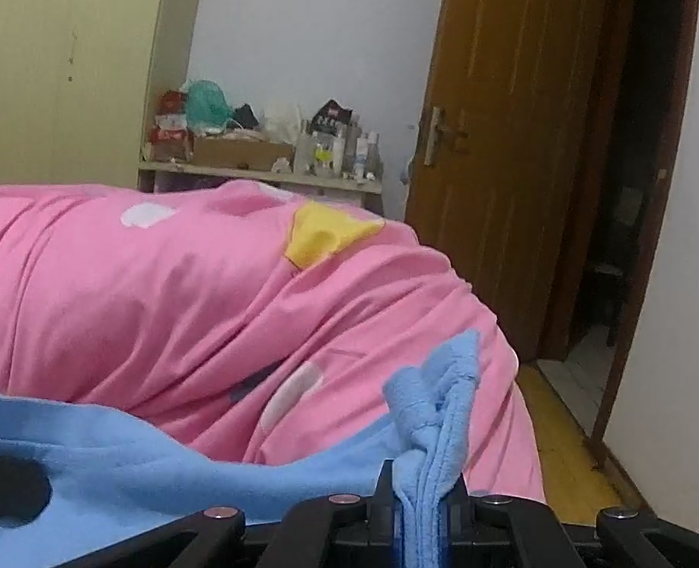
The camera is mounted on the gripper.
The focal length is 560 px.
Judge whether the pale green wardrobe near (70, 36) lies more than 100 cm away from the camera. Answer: Yes
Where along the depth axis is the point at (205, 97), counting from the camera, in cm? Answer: About 198.5 cm
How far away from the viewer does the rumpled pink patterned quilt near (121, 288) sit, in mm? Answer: About 339 mm
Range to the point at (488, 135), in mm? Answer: About 1864 mm
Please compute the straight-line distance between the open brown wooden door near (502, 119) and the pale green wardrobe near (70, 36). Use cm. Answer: About 155.2 cm
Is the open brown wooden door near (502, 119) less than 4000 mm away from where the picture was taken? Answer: Yes
